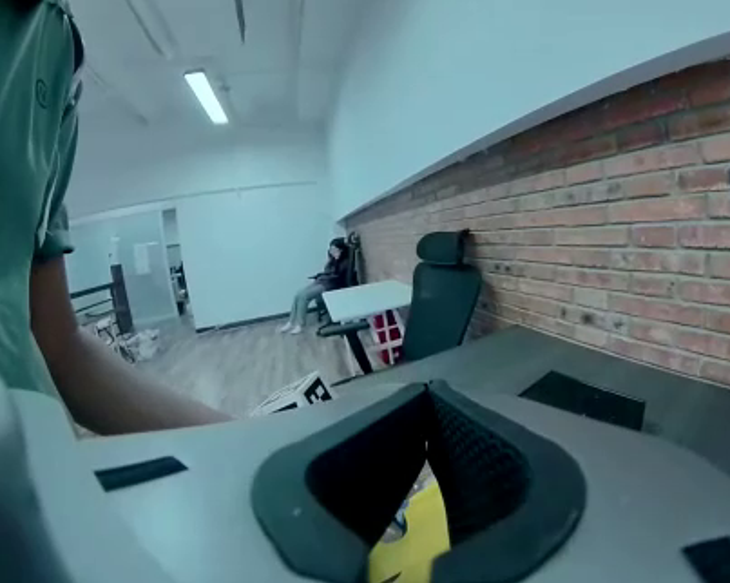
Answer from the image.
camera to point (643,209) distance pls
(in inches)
14.7

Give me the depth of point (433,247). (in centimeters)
114.9

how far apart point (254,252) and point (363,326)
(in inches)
119.8

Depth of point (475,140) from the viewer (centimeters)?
69.6

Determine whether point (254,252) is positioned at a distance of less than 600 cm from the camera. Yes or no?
yes

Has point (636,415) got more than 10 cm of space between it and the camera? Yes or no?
yes

